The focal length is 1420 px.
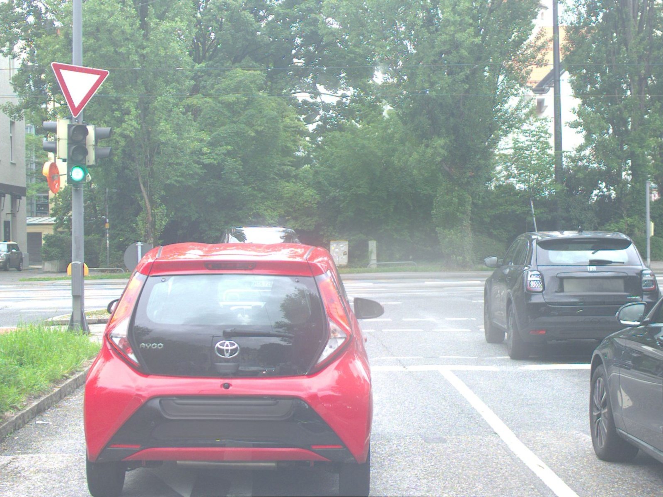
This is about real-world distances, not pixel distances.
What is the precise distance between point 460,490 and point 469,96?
41.6 m

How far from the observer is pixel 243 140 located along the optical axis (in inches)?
2279

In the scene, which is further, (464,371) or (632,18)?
(632,18)

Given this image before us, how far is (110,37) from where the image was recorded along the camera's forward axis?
168 feet

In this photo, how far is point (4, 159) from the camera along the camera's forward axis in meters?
72.5

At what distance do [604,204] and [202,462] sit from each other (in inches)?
2066

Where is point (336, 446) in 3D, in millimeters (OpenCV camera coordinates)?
(26, 1034, 7474)

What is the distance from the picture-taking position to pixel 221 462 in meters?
7.42

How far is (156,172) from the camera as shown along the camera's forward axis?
169 feet

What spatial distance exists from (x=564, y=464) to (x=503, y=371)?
621 cm

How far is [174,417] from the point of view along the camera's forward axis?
749cm

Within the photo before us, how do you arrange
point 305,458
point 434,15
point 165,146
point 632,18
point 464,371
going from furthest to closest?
point 632,18 > point 165,146 > point 434,15 > point 464,371 > point 305,458

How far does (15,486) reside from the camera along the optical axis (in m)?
8.41

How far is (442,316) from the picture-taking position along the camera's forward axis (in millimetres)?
24712

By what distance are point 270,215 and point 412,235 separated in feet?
19.4

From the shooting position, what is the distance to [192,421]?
747 centimetres

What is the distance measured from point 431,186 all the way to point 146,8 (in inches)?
557

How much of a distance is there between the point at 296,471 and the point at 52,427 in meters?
3.97

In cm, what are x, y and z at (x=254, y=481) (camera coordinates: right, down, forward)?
(-42, 127, 778)

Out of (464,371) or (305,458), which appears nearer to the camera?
(305,458)

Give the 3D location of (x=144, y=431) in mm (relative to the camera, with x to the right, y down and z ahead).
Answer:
(-990, 960, 7504)

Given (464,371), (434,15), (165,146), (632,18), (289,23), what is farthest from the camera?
(289,23)

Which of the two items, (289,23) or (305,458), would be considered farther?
(289,23)
